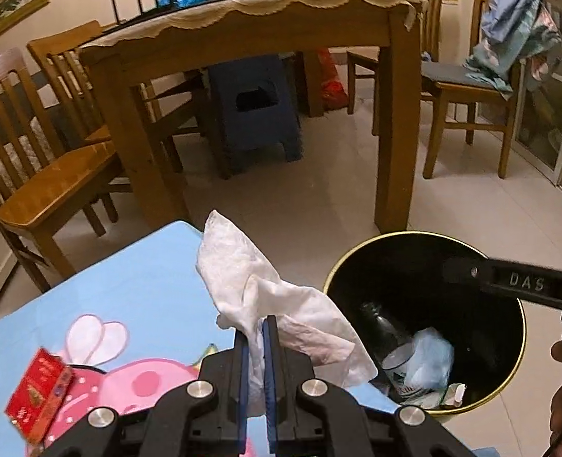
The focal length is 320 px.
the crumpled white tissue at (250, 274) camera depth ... 5.0 inches
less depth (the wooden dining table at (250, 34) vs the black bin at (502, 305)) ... the black bin
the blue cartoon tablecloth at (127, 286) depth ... 13.4 inches
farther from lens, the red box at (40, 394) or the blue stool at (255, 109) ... the blue stool
